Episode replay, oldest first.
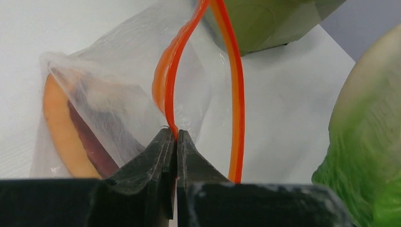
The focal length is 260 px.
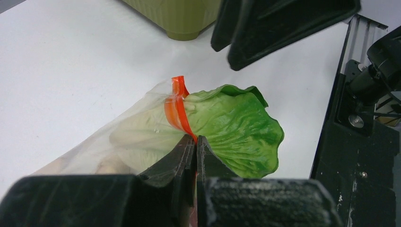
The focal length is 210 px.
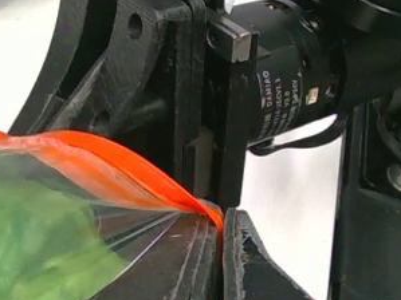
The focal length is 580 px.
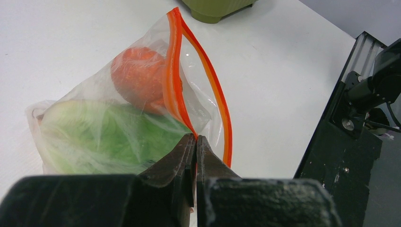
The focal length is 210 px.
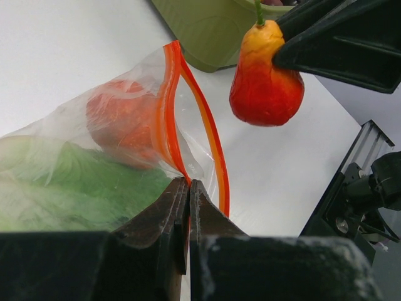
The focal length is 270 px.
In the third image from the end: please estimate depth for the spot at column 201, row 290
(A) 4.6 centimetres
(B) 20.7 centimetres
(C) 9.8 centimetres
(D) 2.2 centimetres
(C)
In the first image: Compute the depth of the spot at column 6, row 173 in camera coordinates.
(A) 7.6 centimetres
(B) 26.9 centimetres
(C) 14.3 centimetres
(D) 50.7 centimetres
(B)
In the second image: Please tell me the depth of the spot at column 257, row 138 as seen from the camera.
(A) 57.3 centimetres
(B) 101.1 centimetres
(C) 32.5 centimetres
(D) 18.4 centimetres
(D)
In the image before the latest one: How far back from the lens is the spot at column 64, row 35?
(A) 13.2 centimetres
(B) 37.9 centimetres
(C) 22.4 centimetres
(B)
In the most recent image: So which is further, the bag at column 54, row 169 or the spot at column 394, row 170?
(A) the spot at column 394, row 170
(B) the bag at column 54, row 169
(A)
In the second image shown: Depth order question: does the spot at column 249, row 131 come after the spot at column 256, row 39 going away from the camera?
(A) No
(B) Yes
(B)
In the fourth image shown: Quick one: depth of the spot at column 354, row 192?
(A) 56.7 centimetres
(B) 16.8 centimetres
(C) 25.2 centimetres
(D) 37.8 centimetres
(D)
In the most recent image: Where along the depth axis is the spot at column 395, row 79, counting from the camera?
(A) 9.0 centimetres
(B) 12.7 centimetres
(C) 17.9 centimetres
(C)
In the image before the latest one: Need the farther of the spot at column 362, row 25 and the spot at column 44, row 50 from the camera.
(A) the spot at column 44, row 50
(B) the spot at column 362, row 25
(B)
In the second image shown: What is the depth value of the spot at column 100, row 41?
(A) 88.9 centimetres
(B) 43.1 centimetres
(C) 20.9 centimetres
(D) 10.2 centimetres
(B)
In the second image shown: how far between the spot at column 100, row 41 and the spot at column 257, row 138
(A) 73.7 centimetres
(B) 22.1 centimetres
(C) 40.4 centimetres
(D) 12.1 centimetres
(C)
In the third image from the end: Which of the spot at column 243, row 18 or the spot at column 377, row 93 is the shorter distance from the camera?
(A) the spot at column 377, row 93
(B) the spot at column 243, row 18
(B)
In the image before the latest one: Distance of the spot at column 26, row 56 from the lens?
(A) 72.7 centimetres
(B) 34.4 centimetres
(B)
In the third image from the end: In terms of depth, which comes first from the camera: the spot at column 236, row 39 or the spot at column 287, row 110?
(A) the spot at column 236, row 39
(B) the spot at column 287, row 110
(A)
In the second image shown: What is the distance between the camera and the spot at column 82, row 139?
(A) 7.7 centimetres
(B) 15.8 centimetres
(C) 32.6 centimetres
(C)
